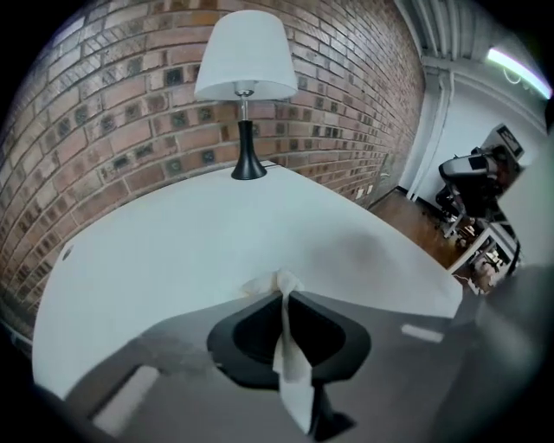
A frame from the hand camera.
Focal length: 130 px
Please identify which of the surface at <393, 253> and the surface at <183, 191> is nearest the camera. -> the surface at <393, 253>
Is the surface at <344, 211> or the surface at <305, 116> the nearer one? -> the surface at <344, 211>
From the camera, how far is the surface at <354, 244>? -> approximately 6.2 in
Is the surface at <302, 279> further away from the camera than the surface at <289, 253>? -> no
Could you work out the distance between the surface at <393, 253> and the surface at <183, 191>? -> approximately 16.8 in
